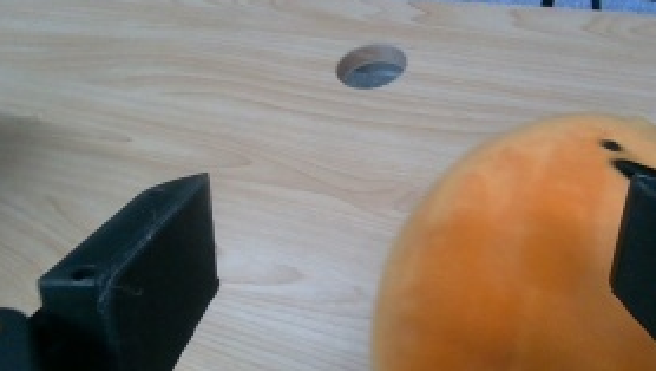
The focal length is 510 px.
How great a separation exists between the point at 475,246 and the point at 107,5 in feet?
1.585

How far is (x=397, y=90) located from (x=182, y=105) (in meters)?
0.156

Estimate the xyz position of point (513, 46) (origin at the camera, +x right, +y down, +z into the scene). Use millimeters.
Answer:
(126, -94, 339)

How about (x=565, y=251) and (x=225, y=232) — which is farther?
(x=225, y=232)

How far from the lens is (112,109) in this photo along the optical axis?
39.1 centimetres

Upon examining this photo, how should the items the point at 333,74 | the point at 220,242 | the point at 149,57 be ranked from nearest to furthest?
the point at 220,242 < the point at 333,74 < the point at 149,57

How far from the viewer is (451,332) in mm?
129

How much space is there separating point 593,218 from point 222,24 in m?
0.373

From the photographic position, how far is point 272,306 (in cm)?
25.5

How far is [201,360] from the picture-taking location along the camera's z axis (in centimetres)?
24.6

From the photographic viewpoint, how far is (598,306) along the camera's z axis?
0.116 meters

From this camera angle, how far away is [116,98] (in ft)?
1.314

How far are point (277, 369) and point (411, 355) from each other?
11.6 centimetres

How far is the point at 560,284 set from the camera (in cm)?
12.2

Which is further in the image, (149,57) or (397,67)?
(149,57)

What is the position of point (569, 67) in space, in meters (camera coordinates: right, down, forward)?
(0.154, -0.075, 0.314)

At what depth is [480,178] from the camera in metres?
0.154

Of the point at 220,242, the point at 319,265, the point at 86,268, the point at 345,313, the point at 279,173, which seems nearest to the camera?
the point at 86,268

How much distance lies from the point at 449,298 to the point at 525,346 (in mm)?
22

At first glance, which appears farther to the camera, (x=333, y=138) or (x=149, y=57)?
(x=149, y=57)

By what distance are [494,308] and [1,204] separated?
342 mm

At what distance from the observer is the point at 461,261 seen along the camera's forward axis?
137 mm

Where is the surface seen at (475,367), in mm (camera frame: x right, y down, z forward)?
(36, 44, 122)
